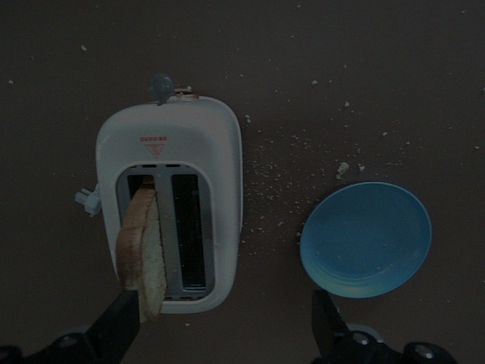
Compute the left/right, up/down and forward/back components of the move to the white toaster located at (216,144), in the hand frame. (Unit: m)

0.015m to the left, 0.089m up and 0.105m forward.

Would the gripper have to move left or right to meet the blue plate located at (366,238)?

Right.

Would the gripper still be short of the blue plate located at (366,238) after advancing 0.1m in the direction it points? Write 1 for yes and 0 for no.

1

